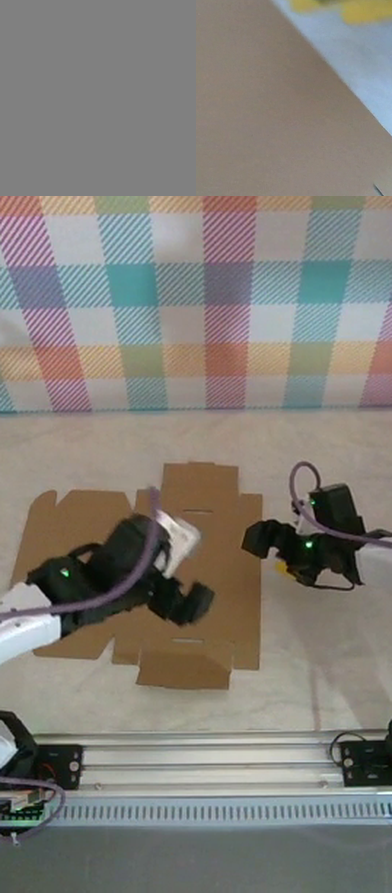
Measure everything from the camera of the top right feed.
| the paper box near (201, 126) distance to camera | 27 cm |
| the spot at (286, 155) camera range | 26 cm |
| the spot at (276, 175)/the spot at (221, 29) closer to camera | the spot at (276, 175) |
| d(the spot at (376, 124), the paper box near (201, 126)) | 17 cm |
